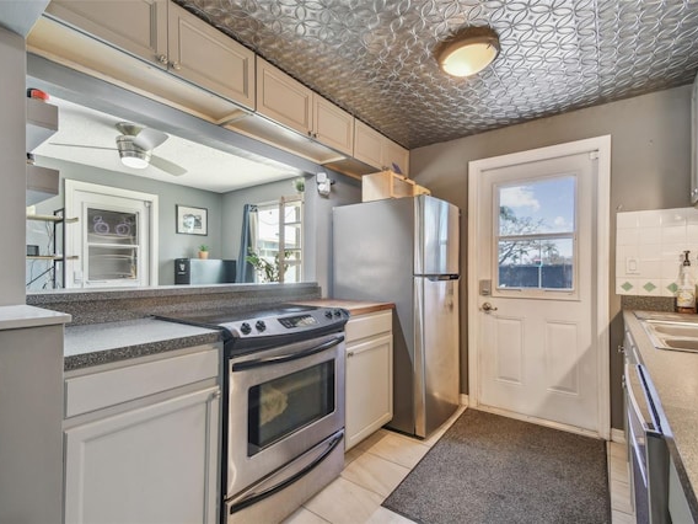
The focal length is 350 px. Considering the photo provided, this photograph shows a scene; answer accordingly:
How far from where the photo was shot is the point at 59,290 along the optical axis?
1.49 meters

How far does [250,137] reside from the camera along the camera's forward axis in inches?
84.2

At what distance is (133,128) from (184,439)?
2.22m

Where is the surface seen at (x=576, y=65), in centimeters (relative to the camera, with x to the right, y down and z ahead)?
(130, -112, 202)

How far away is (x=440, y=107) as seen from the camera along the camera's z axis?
2518mm

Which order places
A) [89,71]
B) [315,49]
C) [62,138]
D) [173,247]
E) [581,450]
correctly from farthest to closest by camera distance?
1. [173,247]
2. [62,138]
3. [581,450]
4. [315,49]
5. [89,71]

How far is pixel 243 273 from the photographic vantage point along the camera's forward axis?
4772mm

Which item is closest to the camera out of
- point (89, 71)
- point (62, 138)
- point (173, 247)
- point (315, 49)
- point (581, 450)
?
point (89, 71)

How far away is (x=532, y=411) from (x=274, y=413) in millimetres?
2125

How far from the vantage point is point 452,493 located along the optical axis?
5.98 feet

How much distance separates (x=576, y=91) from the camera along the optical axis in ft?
7.62

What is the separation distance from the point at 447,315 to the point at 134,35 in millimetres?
2453

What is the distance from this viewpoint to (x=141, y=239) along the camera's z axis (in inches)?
171

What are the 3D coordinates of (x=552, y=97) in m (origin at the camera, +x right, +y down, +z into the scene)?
(1.38, -1.11, 2.40)

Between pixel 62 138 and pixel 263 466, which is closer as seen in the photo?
pixel 263 466

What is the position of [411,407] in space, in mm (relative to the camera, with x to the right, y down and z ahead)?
(424, 1006, 2418)

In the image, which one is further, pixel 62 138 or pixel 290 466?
pixel 62 138

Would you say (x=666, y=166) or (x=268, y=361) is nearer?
(x=268, y=361)

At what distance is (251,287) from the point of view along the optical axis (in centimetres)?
226

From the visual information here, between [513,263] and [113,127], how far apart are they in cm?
342

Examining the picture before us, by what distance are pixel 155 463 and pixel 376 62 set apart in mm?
2139

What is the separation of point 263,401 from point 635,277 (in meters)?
2.47

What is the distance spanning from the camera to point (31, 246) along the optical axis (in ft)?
10.3
